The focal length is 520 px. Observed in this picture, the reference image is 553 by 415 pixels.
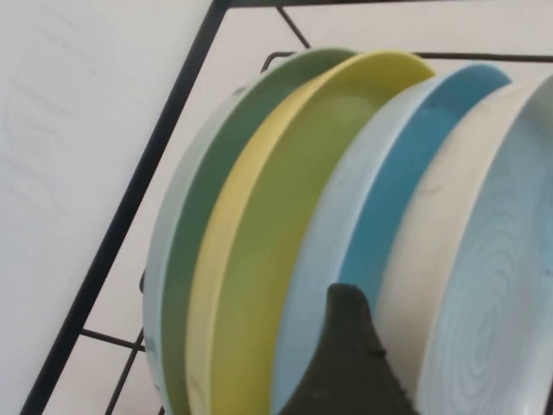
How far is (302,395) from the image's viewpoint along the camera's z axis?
71mm

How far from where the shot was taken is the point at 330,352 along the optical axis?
83mm

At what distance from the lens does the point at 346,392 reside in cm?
7.1

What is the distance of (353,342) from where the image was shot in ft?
0.28
